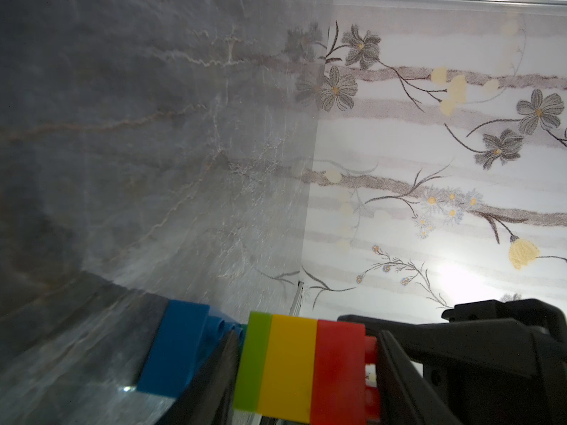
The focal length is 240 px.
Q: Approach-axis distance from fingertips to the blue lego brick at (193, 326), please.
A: 0.7 cm.
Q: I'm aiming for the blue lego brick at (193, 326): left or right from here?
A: Left.
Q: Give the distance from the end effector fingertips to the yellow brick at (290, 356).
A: 0.8 cm.
